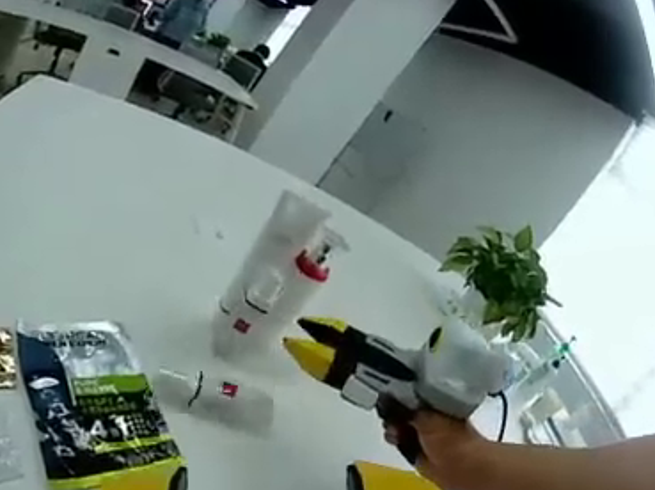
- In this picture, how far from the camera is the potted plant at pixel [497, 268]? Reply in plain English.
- It's about 103.1 cm away.
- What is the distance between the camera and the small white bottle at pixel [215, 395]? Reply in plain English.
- 33.8 cm or so.
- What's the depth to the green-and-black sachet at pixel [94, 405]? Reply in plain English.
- I'd estimate 23.8 cm.
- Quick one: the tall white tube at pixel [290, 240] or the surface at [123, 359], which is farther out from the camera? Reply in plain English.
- Farther: the tall white tube at pixel [290, 240]
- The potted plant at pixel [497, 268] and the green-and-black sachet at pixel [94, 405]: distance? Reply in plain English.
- My estimate is 105.6 cm.
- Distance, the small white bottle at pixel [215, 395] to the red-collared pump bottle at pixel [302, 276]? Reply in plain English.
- About 15.5 cm apart.
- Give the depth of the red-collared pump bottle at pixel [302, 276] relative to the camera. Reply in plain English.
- I'd estimate 40.4 cm.
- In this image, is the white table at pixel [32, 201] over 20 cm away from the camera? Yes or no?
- yes
